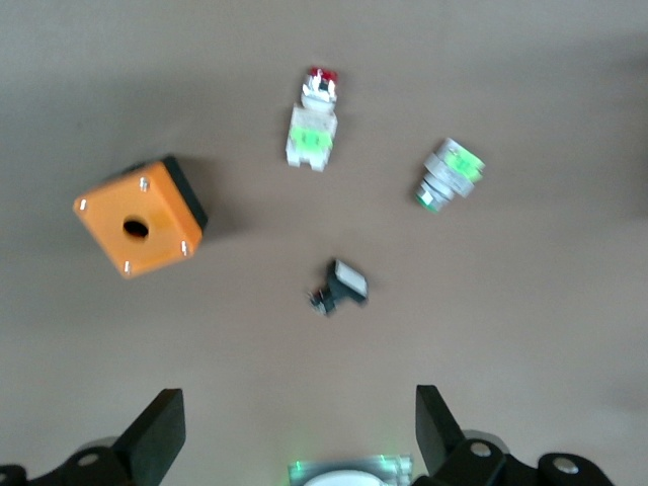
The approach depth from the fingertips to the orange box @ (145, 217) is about 16.9cm.
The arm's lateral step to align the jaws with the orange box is 14.2cm left.
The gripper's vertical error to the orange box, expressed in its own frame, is 7.3cm up.
